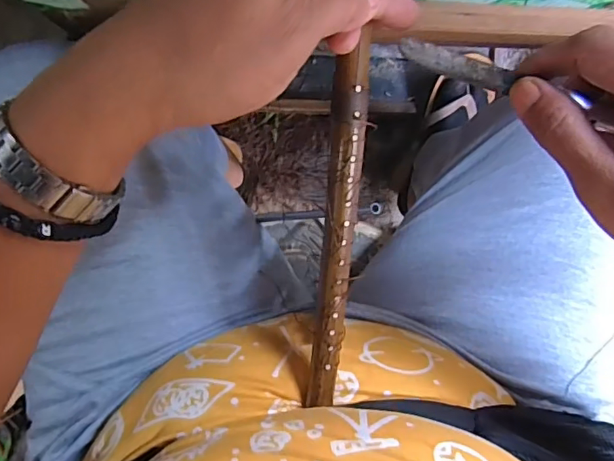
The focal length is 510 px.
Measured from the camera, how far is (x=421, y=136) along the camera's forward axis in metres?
0.791

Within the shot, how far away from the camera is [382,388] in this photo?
327 millimetres

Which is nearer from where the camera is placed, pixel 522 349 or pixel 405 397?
pixel 405 397

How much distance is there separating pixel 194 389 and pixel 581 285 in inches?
11.38

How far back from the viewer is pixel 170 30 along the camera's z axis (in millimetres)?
165

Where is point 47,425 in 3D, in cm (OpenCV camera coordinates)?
(-18.9, 14.2, 37.2)

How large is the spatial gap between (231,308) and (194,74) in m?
0.249

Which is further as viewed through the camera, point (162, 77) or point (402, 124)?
point (402, 124)

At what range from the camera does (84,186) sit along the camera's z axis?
0.602 ft

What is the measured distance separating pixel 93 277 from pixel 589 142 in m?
0.314

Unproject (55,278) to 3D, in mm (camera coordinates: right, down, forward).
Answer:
(-102, 19, 207)

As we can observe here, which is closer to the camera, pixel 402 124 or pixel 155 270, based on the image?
pixel 155 270

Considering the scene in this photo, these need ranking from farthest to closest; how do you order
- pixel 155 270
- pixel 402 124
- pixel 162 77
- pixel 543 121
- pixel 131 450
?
pixel 402 124
pixel 155 270
pixel 131 450
pixel 543 121
pixel 162 77

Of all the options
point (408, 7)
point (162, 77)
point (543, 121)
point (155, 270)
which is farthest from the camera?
point (155, 270)

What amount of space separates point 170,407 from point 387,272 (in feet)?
0.665

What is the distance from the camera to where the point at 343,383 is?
328 mm

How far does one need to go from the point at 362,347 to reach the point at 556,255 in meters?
0.168

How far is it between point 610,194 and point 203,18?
16.8 cm

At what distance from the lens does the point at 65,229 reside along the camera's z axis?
18.8cm

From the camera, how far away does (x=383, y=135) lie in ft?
2.872

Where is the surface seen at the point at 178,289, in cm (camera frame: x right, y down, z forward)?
(-9.4, 4.3, 37.4)

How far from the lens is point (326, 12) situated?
0.599ft

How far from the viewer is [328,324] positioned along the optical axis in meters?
0.295
